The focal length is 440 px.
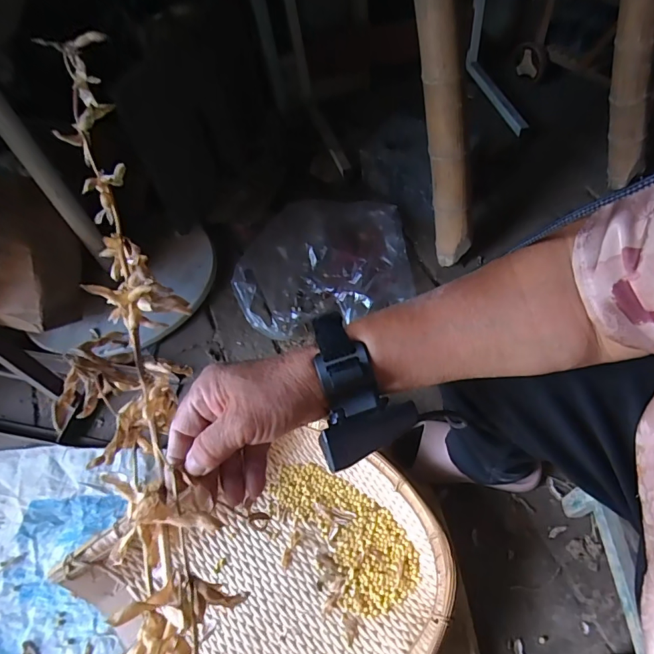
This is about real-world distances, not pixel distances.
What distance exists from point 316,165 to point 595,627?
1.124 meters

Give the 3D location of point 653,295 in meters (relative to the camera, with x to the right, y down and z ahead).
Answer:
(0.176, -0.017, 0.217)

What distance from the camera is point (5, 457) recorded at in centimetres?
85.8

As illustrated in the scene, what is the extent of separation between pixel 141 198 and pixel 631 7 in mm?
1012

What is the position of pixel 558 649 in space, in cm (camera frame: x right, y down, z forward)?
(32.1, 44.6, 55.5)

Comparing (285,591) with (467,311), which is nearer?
(467,311)

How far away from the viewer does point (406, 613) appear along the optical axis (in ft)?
1.927

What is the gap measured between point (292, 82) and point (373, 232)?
516 millimetres

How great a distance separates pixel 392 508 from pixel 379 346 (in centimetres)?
46.9

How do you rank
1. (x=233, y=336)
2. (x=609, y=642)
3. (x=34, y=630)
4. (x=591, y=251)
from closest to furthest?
(x=591, y=251), (x=609, y=642), (x=34, y=630), (x=233, y=336)

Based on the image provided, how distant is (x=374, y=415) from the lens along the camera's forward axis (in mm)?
304

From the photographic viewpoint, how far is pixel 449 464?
0.665m

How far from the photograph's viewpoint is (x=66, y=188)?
0.867 meters

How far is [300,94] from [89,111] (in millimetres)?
900

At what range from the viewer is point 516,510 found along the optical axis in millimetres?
656

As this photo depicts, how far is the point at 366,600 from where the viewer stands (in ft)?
2.015

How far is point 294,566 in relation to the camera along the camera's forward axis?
0.661m

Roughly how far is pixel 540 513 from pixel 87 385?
0.649 metres

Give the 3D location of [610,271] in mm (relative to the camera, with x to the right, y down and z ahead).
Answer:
(168, -33, 242)

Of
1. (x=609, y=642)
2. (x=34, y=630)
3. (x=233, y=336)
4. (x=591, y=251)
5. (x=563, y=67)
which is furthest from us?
(x=563, y=67)

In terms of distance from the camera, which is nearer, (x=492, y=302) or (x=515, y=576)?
(x=492, y=302)

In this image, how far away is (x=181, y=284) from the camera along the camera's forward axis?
99.5 cm

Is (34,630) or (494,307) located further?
(34,630)
